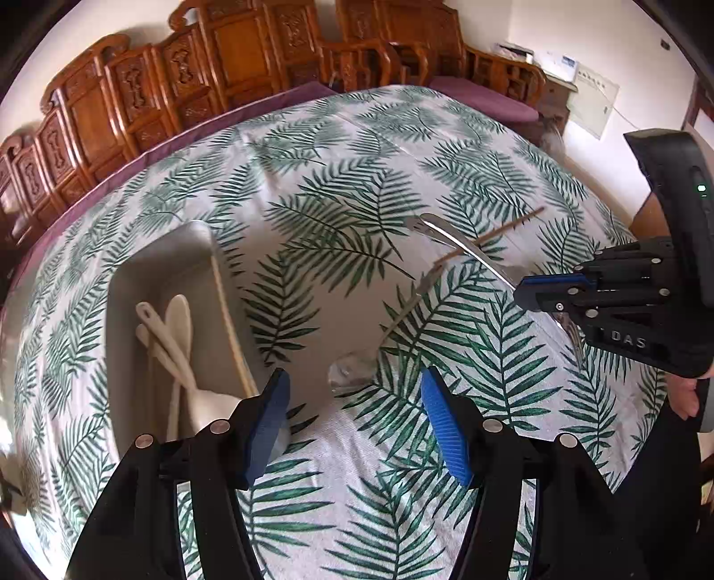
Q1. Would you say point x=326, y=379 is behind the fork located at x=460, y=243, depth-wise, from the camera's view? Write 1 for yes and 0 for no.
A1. 0

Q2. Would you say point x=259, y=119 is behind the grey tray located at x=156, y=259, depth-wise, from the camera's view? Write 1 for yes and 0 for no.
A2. 1

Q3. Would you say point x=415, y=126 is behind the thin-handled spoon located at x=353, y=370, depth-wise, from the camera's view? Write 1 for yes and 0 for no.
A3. 1

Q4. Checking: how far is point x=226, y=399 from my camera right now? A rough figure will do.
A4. The depth is 15 centimetres.

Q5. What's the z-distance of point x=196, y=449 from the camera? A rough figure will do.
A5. Looks like 6 centimetres.

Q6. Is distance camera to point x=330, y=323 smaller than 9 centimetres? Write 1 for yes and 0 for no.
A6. 0

